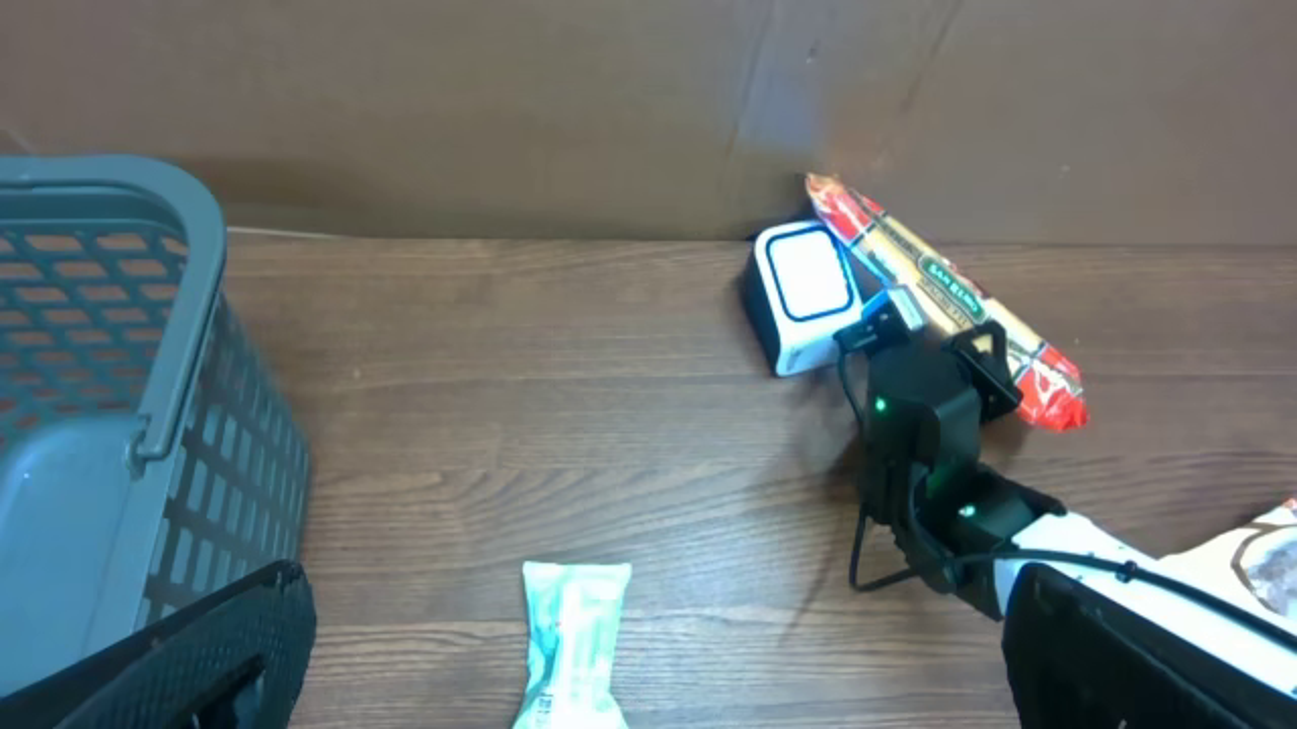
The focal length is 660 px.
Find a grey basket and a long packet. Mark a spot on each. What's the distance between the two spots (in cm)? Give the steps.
Grey basket: at (155, 458), depth ≈ 29.4 cm
Long packet: at (880, 241), depth ≈ 59.5 cm
Difference across the image ≈ 45.7 cm
Depth difference = 59.5 − 29.4 = 30.1 cm
Total distance = √(difference across the image² + depth difference²) = √(45.7² + 30.1²) = 54.7 cm
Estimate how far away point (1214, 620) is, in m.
0.322
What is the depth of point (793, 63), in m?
0.533
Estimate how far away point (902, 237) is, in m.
0.599
